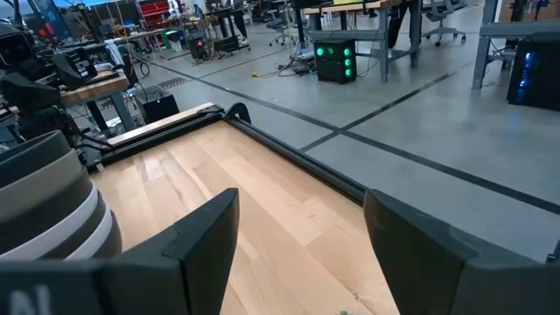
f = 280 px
Q: Quick one: depth of the surface at (518,56), in feet? No need to be exact.
A: 7 feet, roughly.
Q: How far from the camera would you say the surface at (53,151) is, in feet? No need to be exact.
A: Approximately 1 foot.
Q: How do the surface at (7,186) and the surface at (292,60) compare, which is closer to the camera?
A: The surface at (7,186), I think.
Q: Judging by depth only, is the surface at (158,124) nearer to the viewer than the surface at (405,29)?
A: yes
Q: What is the depth value of the surface at (276,44), in feet? No need to be exact.
A: About 18 feet from the camera.
Q: Find the real distance, not the image one, between the surface at (158,124) and the surface at (518,56). Measure in feet. No need to be exact.
A: About 9 feet, straight-line.
Q: Estimate the true distance between the surface at (405,29) and the surface at (7,186). Measure in feet. No need to be exact.
A: approx 13 feet
